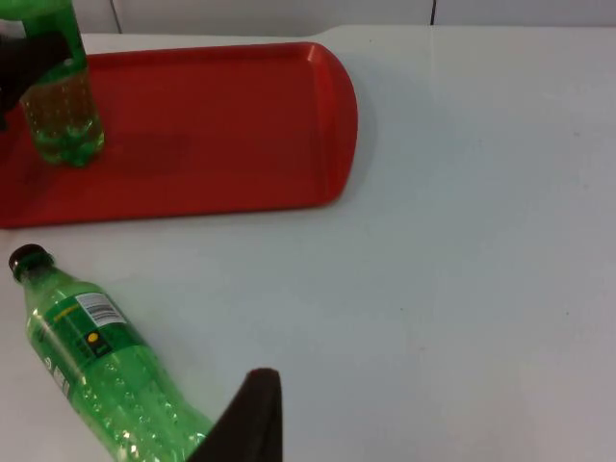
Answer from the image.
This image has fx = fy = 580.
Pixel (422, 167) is 0 centimeters above the table.
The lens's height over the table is 38 centimeters.
